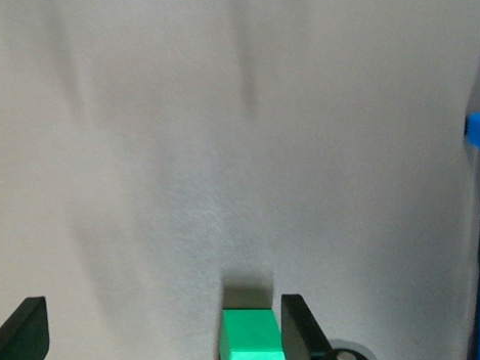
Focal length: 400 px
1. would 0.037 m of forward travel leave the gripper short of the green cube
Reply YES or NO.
YES
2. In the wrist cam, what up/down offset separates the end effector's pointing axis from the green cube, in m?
down by 0.056
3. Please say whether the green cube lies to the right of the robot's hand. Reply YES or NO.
YES
